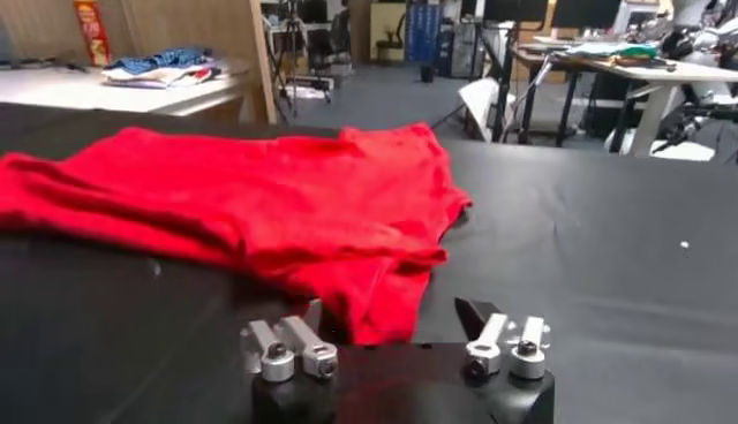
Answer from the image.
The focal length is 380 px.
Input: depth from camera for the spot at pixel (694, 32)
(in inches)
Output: Approx. 75.2 in.
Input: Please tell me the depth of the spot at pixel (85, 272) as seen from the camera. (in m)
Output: Approx. 0.296 m.
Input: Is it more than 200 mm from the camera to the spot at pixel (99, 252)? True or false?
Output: True.
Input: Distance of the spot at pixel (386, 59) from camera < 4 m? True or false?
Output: False.
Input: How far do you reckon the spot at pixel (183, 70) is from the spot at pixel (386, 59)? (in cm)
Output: Approx. 647.1 cm.
